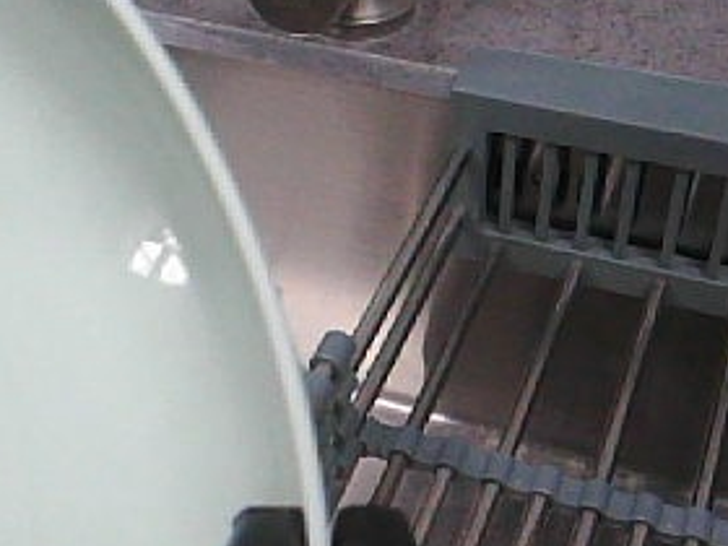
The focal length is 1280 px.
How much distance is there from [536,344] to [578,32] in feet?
0.455

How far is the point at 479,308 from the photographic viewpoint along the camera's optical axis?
1.815 ft

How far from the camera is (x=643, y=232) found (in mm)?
547

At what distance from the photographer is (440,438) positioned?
1.605 ft

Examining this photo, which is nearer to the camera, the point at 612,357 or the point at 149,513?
the point at 149,513

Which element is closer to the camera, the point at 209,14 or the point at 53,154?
the point at 53,154

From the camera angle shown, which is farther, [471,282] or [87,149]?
[471,282]

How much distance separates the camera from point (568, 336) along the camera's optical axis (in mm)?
544

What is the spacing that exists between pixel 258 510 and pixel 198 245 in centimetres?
4.2

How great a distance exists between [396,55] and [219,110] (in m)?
0.093

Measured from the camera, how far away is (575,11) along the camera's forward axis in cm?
57.8

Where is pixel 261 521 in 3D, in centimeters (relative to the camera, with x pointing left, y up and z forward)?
(0.9, -2.1, 11.0)

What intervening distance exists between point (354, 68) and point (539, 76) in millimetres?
81

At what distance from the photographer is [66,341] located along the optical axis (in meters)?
0.152

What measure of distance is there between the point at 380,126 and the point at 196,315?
0.424 meters

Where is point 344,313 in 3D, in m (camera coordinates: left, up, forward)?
(0.010, -0.020, 0.630)

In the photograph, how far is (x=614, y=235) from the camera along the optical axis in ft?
1.793

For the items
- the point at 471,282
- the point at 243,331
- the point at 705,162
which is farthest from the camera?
the point at 471,282

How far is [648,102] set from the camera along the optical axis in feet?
1.701

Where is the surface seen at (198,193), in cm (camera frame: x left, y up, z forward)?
(1.9, 0.9, 14.5)

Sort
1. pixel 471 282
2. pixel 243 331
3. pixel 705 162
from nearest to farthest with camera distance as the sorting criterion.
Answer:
pixel 243 331 < pixel 705 162 < pixel 471 282

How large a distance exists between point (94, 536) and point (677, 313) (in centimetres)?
43.4

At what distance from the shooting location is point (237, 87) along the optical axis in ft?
1.914
